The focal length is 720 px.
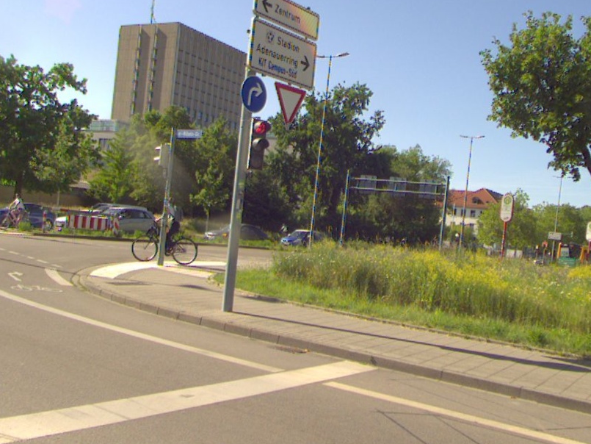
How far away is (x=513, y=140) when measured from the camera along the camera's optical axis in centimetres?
2846

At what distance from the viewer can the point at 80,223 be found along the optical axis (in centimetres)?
3178

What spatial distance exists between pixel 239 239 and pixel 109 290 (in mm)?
30187

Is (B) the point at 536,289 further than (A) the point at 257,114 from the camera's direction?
Yes

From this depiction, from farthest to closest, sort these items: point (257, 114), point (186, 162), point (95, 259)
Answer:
point (186, 162)
point (95, 259)
point (257, 114)

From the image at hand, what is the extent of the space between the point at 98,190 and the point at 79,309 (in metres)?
65.1

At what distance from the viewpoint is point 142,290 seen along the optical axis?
14054mm

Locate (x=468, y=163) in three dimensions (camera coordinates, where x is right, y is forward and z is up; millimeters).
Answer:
(17653, 73651, 5707)

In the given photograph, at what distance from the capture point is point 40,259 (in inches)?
704

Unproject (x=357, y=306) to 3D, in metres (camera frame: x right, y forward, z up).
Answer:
(1.17, 13.68, -1.54)

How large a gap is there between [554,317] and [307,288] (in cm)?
503

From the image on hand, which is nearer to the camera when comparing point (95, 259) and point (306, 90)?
point (306, 90)

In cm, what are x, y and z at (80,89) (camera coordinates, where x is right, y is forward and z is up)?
(-1650, 5642, 977)

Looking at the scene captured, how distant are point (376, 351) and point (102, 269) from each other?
9.51m

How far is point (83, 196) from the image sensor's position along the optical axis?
73.7 m

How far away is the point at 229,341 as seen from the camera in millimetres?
10076

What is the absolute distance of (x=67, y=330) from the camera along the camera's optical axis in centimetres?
944

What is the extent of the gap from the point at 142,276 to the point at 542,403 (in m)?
10.7

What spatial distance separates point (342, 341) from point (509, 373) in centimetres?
238

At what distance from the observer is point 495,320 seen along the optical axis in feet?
43.3

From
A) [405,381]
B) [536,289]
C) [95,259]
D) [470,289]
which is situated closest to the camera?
[405,381]

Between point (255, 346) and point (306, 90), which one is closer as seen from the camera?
point (255, 346)

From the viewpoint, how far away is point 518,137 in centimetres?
2855
